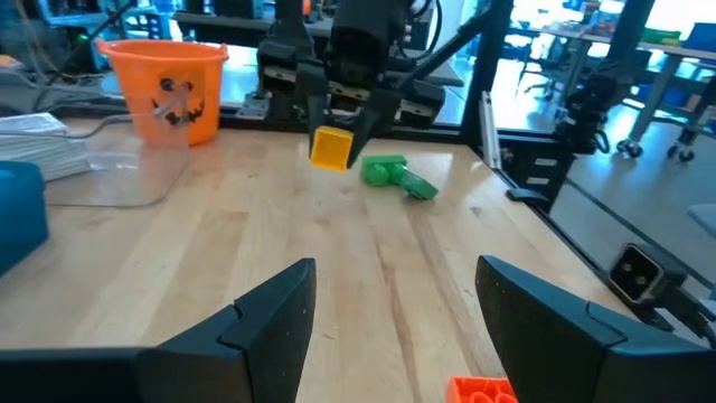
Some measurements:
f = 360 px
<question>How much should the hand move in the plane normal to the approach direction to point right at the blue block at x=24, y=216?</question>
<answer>28.8 centimetres to the left, then 5.4 centimetres down</answer>
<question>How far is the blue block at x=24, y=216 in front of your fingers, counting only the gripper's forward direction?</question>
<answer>17.6 centimetres</answer>
